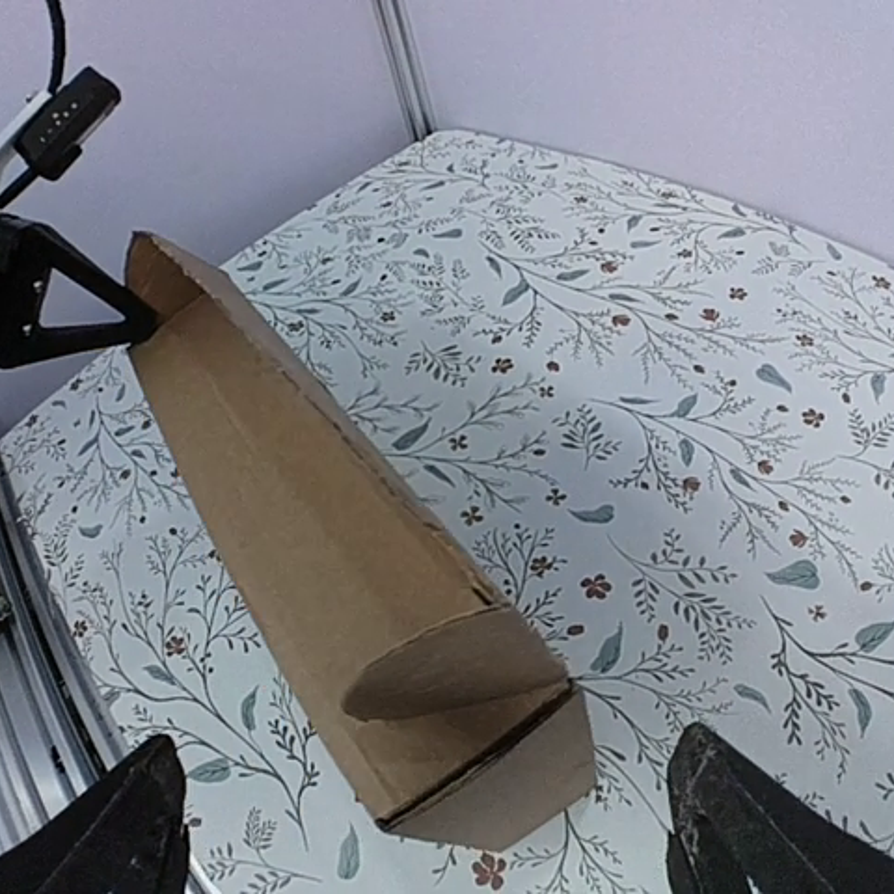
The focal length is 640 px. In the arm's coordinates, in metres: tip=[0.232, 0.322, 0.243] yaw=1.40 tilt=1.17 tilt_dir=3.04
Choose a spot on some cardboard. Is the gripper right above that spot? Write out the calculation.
Cardboard: pixel (446, 712)
Going straight down, the gripper lands at: (510, 861)
Error right in the image: about -0.004 m
Error up in the image: about 0.028 m
Image right, in the arm's axes = (cos(yaw), sin(yaw)) = (cos(1.40), sin(1.40)) = (0.170, 0.985)
Image up, in the arm's axes = (-sin(yaw), cos(yaw)) = (-0.985, 0.170)
Move = error right * image right + error up * image up = -0.004 * (0.170, 0.985) + 0.028 * (-0.985, 0.170) = (-0.028, 0.001) m
Target = tip + move = (0.232, 0.322) + (-0.028, 0.001) = (0.204, 0.323) m
Distance to move = sqrt((-0.028)^2 + 0.001^2) = 0.028 m
Lined up (within 0.02 m)? 0.028 >= 0.02, so no
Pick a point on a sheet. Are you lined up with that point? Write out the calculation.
Sheet: pixel (706, 433)
Going straight down, the gripper lands at: (510, 861)
Error right in the image: about 0.159 m
Error up in the image: about 0.246 m
Image right, in the arm's axes = (cos(yaw), sin(yaw)) = (cos(1.40), sin(1.40)) = (0.170, 0.985)
Image up, in the arm's axes = (-sin(yaw), cos(yaw)) = (-0.985, 0.170)
Move = error right * image right + error up * image up = 0.159 * (0.170, 0.985) + 0.246 * (-0.985, 0.170) = (-0.215, 0.198) m
Target = tip + move = (0.232, 0.322) + (-0.215, 0.198) = (0.017, 0.520) m
Distance to move = sqrt((-0.215)^2 + 0.198^2) = 0.292 m
Lined up (within 0.02 m)? 0.292 >= 0.02, so no
